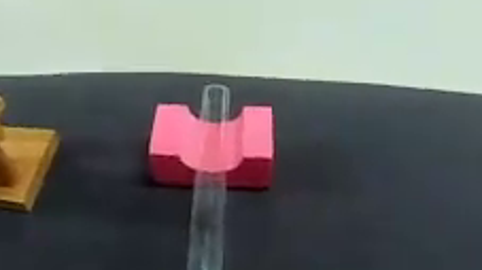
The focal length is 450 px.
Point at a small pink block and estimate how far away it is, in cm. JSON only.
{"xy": [245, 160], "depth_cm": 28.3}
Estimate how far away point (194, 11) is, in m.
1.777
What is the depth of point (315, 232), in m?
0.283
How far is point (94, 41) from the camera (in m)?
1.701
